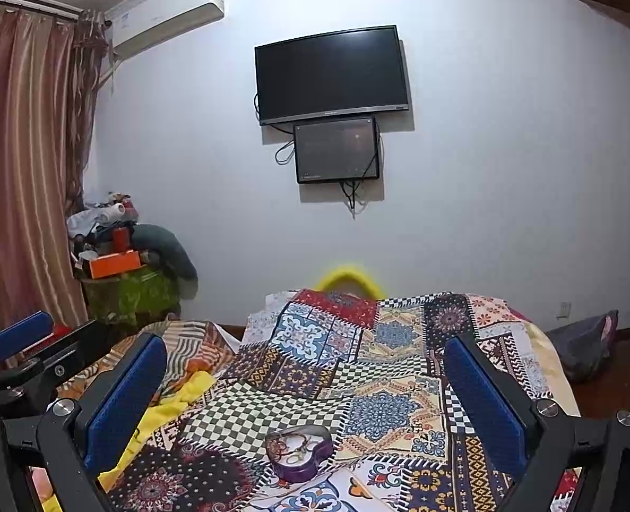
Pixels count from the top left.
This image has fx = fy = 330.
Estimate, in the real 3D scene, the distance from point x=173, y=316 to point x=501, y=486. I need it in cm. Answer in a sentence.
A straight line from point x=173, y=316 to point x=501, y=486 would be 184.4 centimeters long.
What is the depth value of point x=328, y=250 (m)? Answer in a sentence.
Point x=328, y=250 appears at a camera distance of 1.636 meters.
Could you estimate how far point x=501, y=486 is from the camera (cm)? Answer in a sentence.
From where the picture was taken, point x=501, y=486 is about 28.5 centimeters away.
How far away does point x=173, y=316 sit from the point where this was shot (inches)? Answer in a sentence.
Seen from the camera, point x=173, y=316 lies at a depth of 70.4 inches.
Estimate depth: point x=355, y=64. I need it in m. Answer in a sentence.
Point x=355, y=64 appears at a camera distance of 1.328 meters.
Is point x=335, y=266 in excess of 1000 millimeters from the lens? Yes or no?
Yes.
